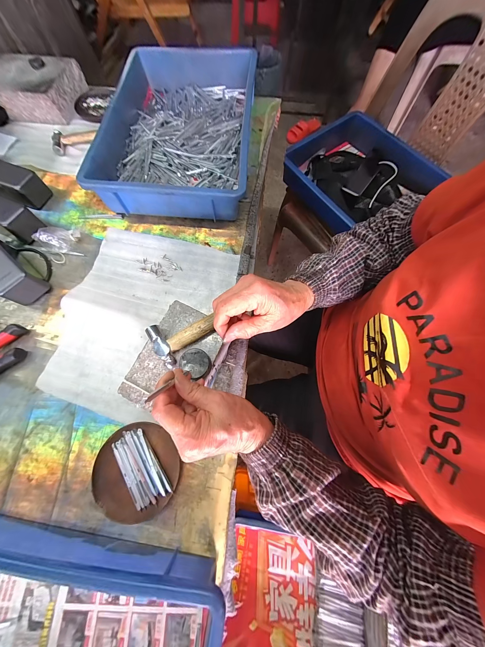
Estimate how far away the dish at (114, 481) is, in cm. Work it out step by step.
Edges: (136, 422), (136, 523)
Physical size ≈ 14.1 cm
Apparent size = 523 - 422 = 101 px
Focal length ≈ 210 px
Distance = focal length × physical size / apparent size = 210 × 14.1 / 101 = 29.3 cm
